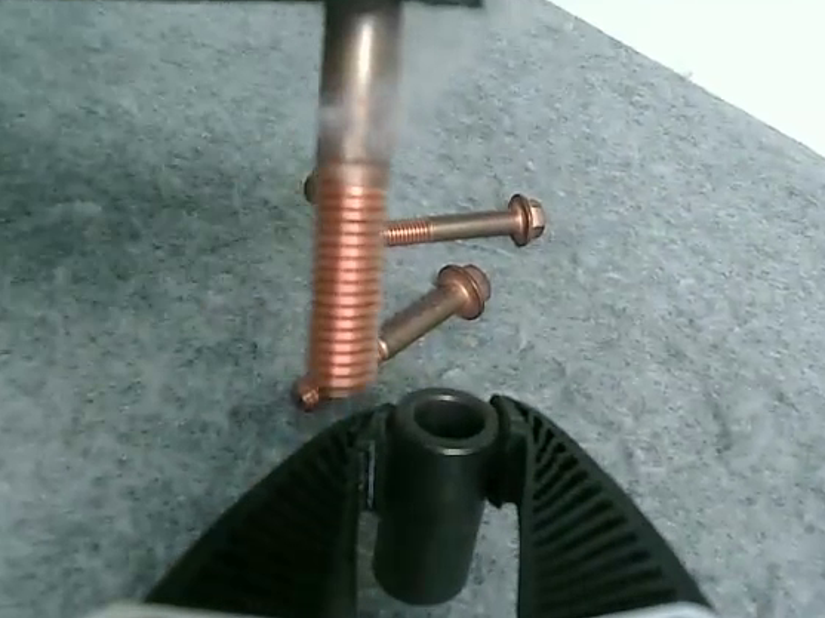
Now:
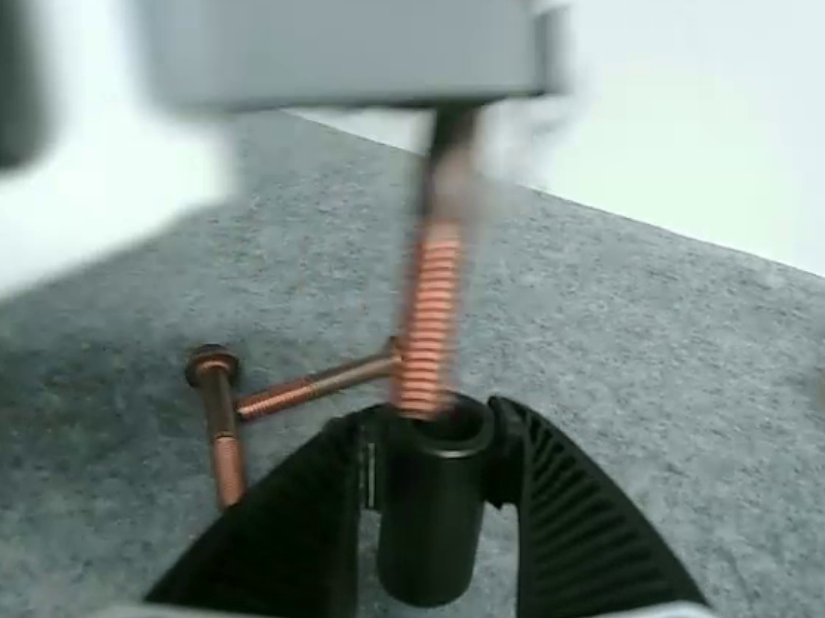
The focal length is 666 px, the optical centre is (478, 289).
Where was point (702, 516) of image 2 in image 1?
[806, 453]
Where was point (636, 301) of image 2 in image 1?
[769, 219]
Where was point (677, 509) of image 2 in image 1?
[782, 439]
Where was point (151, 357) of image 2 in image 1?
[273, 160]
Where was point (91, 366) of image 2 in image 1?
[214, 155]
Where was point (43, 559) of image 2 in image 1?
[159, 334]
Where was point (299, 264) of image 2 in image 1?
[425, 98]
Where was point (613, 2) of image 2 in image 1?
out of view
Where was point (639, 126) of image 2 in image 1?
[821, 25]
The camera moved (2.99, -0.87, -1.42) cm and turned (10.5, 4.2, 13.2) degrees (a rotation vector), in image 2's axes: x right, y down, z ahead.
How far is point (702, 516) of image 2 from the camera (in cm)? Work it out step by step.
Same point in image 1: (806, 453)
Lens distortion: small
Without the rotation = (806, 453) rotated by (-10.5, -4.2, -13.2) degrees = (806, 503)
Shift in x = 806 - 702 = 104 px
Pixels from centre = 806 - 478 = 328 px
Depth = (focal length * move right - pixels from centre * move ahead) / shift = (666 * 2.99 - 328 * (-1.42)) / 104 = (1991.34 - (-465.76)) / 104 = 2457.1 / 104 = 23.6 cm
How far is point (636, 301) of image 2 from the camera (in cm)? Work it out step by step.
Same point in image 1: (769, 219)
Lens distortion: small
Without the rotation = (769, 219) rotated by (-10.5, -4.2, -13.2) degrees = (701, 284)
Shift in x = 701 - 636 = 65 px
Pixels from centre = 701 - 478 = 223 px
Depth = (focal length * move right - pixels from centre * move ahead) / shift = (666 * 2.99 - 223 * (-1.42)) / 65 = (1991.34 - (-316.66)) / 65 = 2308 / 65 = 35.5 cm
